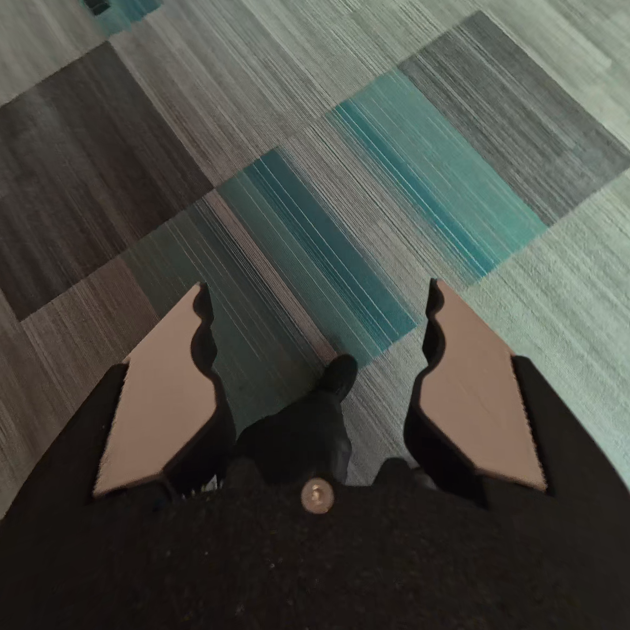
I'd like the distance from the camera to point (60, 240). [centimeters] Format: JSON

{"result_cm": 119.6}

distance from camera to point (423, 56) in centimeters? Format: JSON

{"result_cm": 121.7}

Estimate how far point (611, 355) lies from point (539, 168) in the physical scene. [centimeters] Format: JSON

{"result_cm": 73.9}

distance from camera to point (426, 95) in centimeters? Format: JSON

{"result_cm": 119.1}

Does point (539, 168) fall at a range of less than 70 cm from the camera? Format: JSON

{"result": false}

